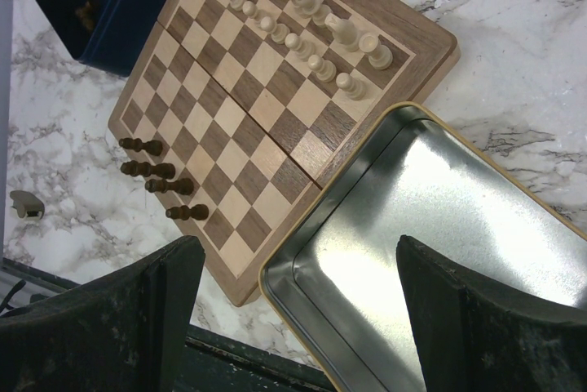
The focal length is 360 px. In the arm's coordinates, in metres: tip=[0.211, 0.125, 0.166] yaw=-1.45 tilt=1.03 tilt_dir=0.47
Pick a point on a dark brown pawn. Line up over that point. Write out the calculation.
Dark brown pawn: pixel (182, 212)
Going straight down, the gripper lands at: (400, 231)
Error right in the picture ≈ -0.185 m
Error up in the picture ≈ 0.017 m
Picture right, in the arm's axes = (cos(yaw), sin(yaw)) = (cos(-1.45), sin(-1.45)) = (0.121, -0.993)
Picture up, in the arm's axes = (-sin(yaw), cos(yaw)) = (0.993, 0.121)
Move = error right × picture right + error up × picture up = -0.185 × (0.121, -0.993) + 0.017 × (0.993, 0.121) = (-0.006, 0.186) m
New position = tip + move = (0.211, 0.125) + (-0.006, 0.186) = (0.205, 0.311) m
Distance to move = √((-0.006)² + 0.186²) = 0.186 m
Lined up before moving (within 0.02 m)? 0.186 ≥ 0.02, so no
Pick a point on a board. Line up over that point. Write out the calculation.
Board: pixel (258, 128)
Going straight down, the gripper lands at: (400, 231)
Error right in the picture ≈ -0.117 m
Error up in the picture ≈ 0.092 m
Picture right, in the arm's axes = (cos(yaw), sin(yaw)) = (cos(-1.45), sin(-1.45)) = (0.121, -0.993)
Picture up, in the arm's axes = (-sin(yaw), cos(yaw)) = (0.993, 0.121)
Move = error right × picture right + error up × picture up = -0.117 × (0.121, -0.993) + 0.092 × (0.993, 0.121) = (0.077, 0.127) m
New position = tip + move = (0.211, 0.125) + (0.077, 0.127) = (0.288, 0.252) m
Distance to move = √(0.077² + 0.127²) = 0.149 m
Lined up before moving (within 0.02 m)? 0.149 ≥ 0.02, so no
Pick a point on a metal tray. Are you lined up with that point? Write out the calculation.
Metal tray: pixel (419, 187)
Going straight down, the gripper lands at: (400, 231)
Error right in the picture ≈ 0.016 m
Error up in the picture ≈ 0.033 m
Picture right, in the arm's axes = (cos(yaw), sin(yaw)) = (cos(-1.45), sin(-1.45)) = (0.121, -0.993)
Picture up, in the arm's axes = (-sin(yaw), cos(yaw)) = (0.993, 0.121)
Move = error right × picture right + error up × picture up = 0.016 × (0.121, -0.993) + 0.033 × (0.993, 0.121) = (0.035, -0.012) m
New position = tip + move = (0.211, 0.125) + (0.035, -0.012) = (0.246, 0.113) m
Distance to move = √(0.035² + (-0.012)²) = 0.037 m
Lined up (within 0.02 m)? 0.037 ≥ 0.02, so no
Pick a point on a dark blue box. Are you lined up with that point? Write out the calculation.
Dark blue box: pixel (108, 49)
Going straight down, the gripper lands at: (400, 231)
Error right in the picture ≈ -0.321 m
Error up in the picture ≈ 0.210 m
Picture right, in the arm's axes = (cos(yaw), sin(yaw)) = (cos(-1.45), sin(-1.45)) = (0.121, -0.993)
Picture up, in the arm's axes = (-sin(yaw), cos(yaw)) = (0.993, 0.121)
Move = error right × picture right + error up × picture up = -0.321 × (0.121, -0.993) + 0.210 × (0.993, 0.121) = (0.170, 0.344) m
New position = tip + move = (0.211, 0.125) + (0.170, 0.344) = (0.381, 0.469) m
Distance to move = √(0.170² + 0.344²) = 0.384 m
Lined up (within 0.02 m)? 0.384 ≥ 0.02, so no
